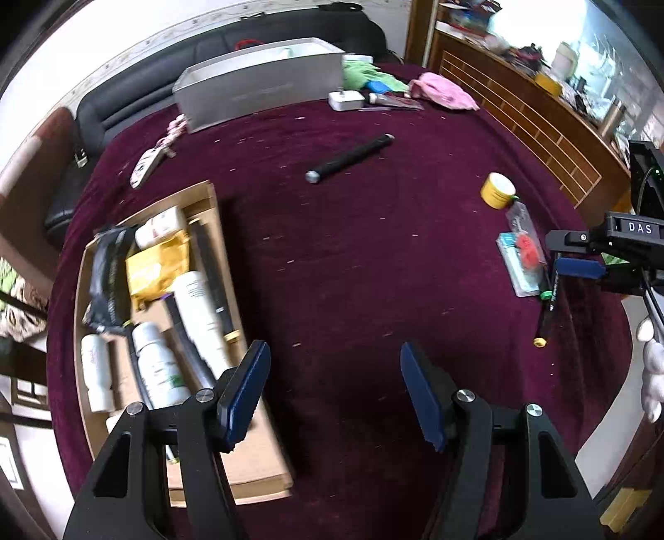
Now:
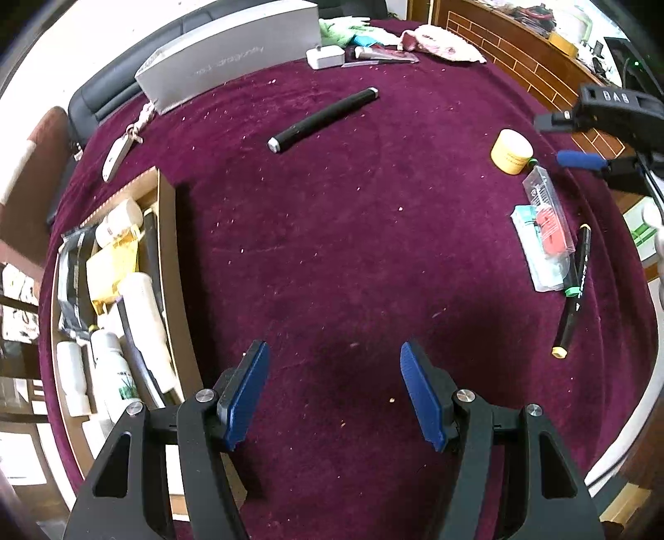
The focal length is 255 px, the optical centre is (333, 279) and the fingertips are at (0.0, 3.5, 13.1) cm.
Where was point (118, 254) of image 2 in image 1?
[166, 254]
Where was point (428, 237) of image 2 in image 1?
[436, 255]
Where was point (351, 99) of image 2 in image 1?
[372, 144]
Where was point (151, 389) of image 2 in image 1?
[201, 378]
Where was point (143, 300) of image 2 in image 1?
[198, 297]
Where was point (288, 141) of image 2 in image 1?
[324, 174]
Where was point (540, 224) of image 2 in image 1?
[519, 246]
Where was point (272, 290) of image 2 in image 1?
[320, 294]
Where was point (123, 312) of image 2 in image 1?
[172, 307]
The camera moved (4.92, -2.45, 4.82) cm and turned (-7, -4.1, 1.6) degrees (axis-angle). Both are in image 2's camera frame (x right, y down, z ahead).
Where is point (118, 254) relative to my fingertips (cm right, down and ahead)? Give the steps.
In image 1: (166, 254)
Lens distortion: too large to triangulate
Estimated depth ≈ 17.6 cm
Right of the camera ≈ -20.3 cm
Down from the camera ≈ -2.4 cm
Offset = (right, down, depth) - fingertips = (-20.3, -2.4, 17.6) - (0.0, 3.5, 13.1) = (-20.3, -5.9, 4.5) cm
Would closing now pinch that exact spot? no
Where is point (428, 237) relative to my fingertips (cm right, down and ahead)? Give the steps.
In image 1: (436, 255)
Lens distortion: too large to triangulate
Estimated depth ≈ 18.7 cm
Right of the camera ≈ 7.4 cm
Down from the camera ≈ -3.3 cm
Offset = (right, down, depth) - fingertips = (7.4, -3.3, 18.7) - (0.0, 3.5, 13.1) = (7.4, -6.8, 5.6) cm
Would closing now pinch that exact spot? no
